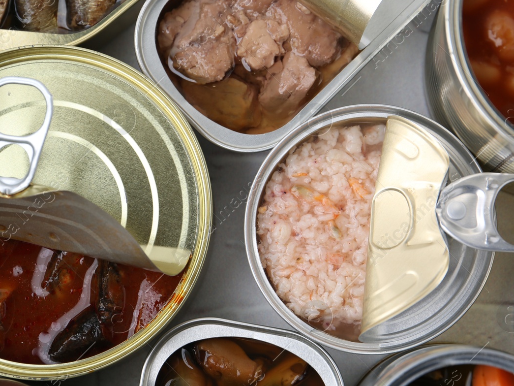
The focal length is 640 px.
Operator: Give me the width of the peeled back foil lid @ <405, 223>, please.
Robot: approx. 2.3 cm
Operator: I'm trying to figure out if the peeled back foil lid @ <405, 223> or the pull-tab ring @ <8, 139> is closer to the camera. Which?
Robot: the pull-tab ring
Operator: Check the length of the peeled back foil lid @ <405, 223>.
Robot: approx. 6.4 cm
